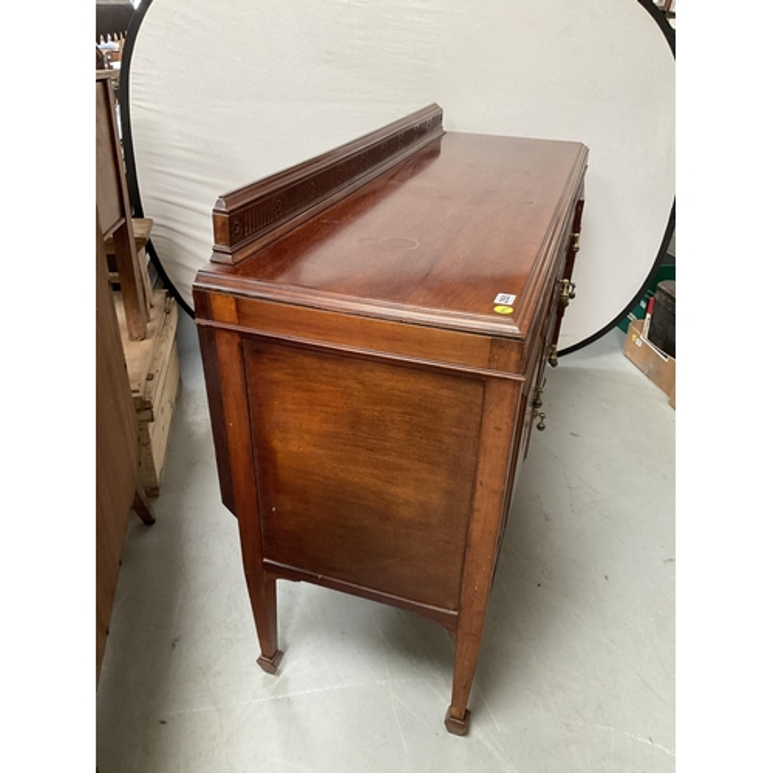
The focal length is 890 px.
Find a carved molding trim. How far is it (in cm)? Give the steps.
Position in the image: (314, 186)
Opposite edges: (215, 241), (441, 115)
Apparent size = √((441 - 215)² + (241 - 115)²) = 259 px
Real size ≈ 55.4 cm
Depth = focal length · real size / apparent size = 890 · 55.4 / 259 = 190.4 cm
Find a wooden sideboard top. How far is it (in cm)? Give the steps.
Position in the image: (425, 235)
Opposite edges: (197, 285), (574, 195)
Apparent size = √((574 - 197)² + (285 - 195)²) = 388 px
Real size ≈ 79.2 cm
Depth = focal length · real size / apparent size = 890 · 79.2 / 388 = 181.7 cm
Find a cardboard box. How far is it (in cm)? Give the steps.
Position in the image: (651, 360)
Opposite edges: (628, 326), (674, 407)
Apparent size = √((674 - 628)² + (407 - 326)²) = 93 px
Real size ≈ 37.5 cm
Depth = focal length · real size / apparent size = 890 · 37.5 / 93 = 358.9 cm
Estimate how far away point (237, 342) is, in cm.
165.9
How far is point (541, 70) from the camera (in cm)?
306.7
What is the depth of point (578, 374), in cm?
361.9
